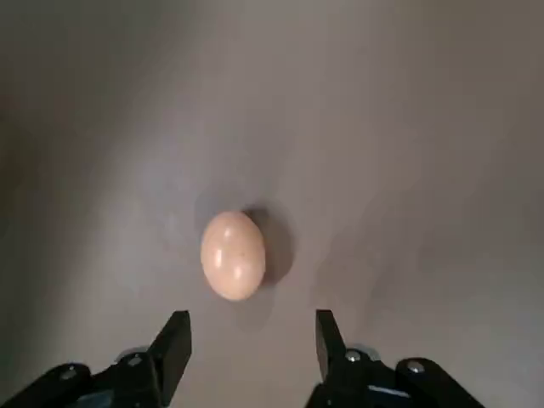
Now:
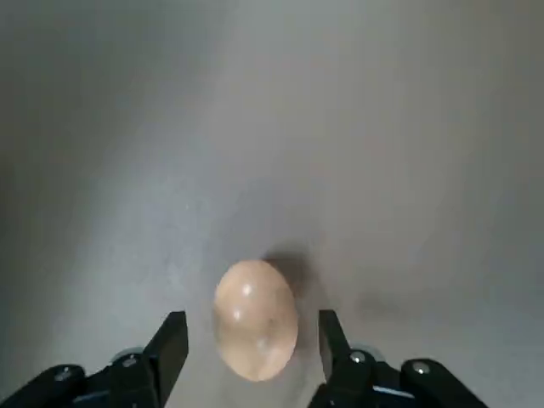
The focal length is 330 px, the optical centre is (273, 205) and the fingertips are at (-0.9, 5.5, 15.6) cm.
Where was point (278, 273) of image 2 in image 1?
[253, 223]
